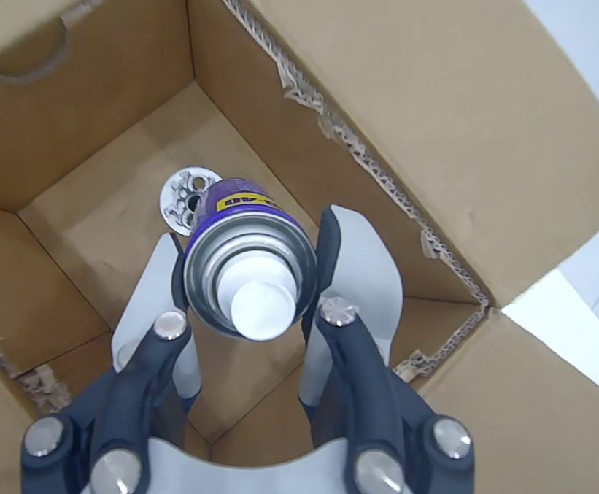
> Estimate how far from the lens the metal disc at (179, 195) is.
Roughly 28.3cm from the viewpoint.
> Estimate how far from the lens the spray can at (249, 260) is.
Roughly 10.0cm from the viewpoint.
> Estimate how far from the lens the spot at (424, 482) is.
Roughly 7.0cm from the viewpoint.
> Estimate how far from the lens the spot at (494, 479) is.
Roughly 19.9cm from the viewpoint.
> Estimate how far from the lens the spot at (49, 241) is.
Roughly 30.5cm from the viewpoint.
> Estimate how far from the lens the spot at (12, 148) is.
Roughly 23.1cm from the viewpoint.
